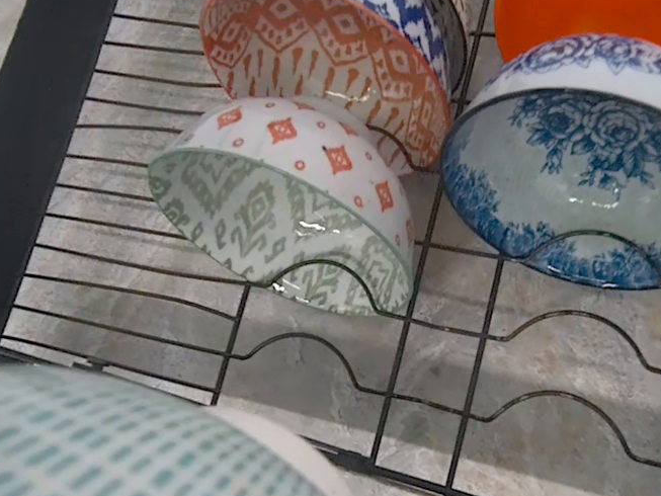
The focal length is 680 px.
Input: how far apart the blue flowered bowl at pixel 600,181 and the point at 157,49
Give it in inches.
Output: About 11.7 inches.
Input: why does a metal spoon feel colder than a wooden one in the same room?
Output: Metal conducts heat away from your hand faster than wood does.
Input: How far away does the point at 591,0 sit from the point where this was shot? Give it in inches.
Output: Approximately 11.6 inches.
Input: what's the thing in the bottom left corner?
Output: a white item with teal dashes, blurry
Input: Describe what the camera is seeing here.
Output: Several patterned bowls are tipped on their sides in a dark wire rack over a mottled grey surface.
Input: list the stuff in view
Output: patterned bowls, a bright orange item, a wire rack, a grey surface
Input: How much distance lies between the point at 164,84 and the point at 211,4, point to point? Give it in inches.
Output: It's about 6.1 inches.
